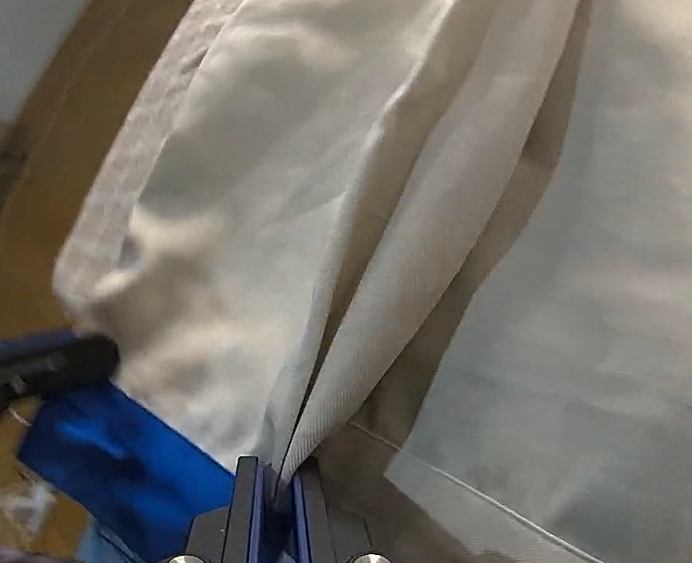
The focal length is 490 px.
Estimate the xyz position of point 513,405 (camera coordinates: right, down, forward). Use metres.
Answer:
(0.043, 0.030, 0.117)

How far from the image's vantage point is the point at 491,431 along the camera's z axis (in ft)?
0.389

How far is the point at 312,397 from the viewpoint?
11.9 centimetres

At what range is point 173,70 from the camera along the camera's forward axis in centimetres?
33.4

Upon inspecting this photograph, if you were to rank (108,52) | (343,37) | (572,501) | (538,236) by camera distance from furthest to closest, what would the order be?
(108,52)
(343,37)
(538,236)
(572,501)

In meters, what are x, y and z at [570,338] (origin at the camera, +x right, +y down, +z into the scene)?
(0.057, 0.013, 0.115)

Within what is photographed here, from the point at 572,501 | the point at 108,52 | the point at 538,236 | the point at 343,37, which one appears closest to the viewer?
the point at 572,501

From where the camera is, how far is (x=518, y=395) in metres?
0.118

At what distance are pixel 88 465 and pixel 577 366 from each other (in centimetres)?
16.4

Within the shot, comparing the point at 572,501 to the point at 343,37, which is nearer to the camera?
the point at 572,501

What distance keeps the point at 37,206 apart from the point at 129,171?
1316mm

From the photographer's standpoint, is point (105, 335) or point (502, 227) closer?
point (502, 227)

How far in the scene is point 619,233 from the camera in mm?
116

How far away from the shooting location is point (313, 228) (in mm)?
158

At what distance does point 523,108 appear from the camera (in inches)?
4.96

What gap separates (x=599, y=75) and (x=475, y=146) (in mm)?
59

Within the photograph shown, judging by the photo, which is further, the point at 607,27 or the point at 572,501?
the point at 607,27

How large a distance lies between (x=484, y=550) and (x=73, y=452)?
14.4 cm

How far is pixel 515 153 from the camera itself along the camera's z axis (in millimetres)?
129

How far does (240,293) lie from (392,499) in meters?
0.084

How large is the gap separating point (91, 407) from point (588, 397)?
16.8 centimetres

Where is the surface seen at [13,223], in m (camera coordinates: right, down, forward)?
(-1.116, -0.235, 1.404)

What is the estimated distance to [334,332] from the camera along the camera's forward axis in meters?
0.125
